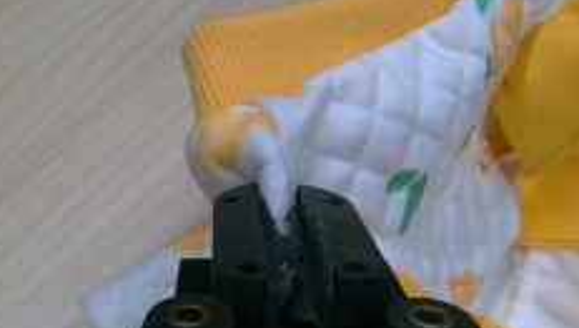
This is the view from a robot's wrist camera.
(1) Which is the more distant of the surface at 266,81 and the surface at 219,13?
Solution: That would be the surface at 219,13.
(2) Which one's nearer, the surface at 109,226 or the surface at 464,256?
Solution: The surface at 464,256 is the nearer one.
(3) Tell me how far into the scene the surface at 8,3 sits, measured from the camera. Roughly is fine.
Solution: About 272 millimeters.
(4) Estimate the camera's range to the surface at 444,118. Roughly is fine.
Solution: Estimated at 133 millimeters.
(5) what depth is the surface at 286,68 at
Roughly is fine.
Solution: The depth is 123 millimeters.
